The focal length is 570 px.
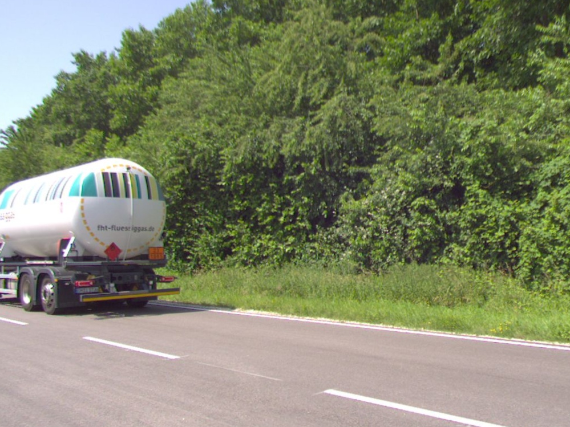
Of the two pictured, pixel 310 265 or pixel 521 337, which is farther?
pixel 310 265

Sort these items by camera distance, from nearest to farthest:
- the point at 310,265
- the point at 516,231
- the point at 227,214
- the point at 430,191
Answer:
1. the point at 516,231
2. the point at 430,191
3. the point at 310,265
4. the point at 227,214

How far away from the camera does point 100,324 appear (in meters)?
12.6

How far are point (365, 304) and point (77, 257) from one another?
23.2ft

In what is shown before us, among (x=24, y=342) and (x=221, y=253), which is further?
(x=221, y=253)

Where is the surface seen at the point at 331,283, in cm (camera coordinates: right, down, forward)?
(133, 190, 1589)

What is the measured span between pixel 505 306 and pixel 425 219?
4606 mm

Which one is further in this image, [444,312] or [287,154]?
[287,154]

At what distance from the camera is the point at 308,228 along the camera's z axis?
1973 cm

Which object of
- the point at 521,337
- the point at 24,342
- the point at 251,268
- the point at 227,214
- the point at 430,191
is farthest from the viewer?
the point at 227,214

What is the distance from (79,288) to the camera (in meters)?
12.9

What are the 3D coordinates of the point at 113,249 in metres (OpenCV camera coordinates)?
(-3.59, 0.76, 12.65)

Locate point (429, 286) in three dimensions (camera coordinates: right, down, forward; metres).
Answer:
(3.34, 1.64, 12.80)

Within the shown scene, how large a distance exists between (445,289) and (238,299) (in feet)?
22.9

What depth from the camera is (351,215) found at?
18146 mm

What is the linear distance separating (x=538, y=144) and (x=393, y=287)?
542cm

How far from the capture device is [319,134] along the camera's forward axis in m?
19.2

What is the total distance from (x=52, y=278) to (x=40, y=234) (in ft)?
5.17

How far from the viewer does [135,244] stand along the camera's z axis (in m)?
12.6

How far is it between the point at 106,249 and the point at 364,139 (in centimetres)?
990

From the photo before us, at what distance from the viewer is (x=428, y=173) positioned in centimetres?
1579

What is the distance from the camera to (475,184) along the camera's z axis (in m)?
14.8

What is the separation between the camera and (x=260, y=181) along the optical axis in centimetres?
2118
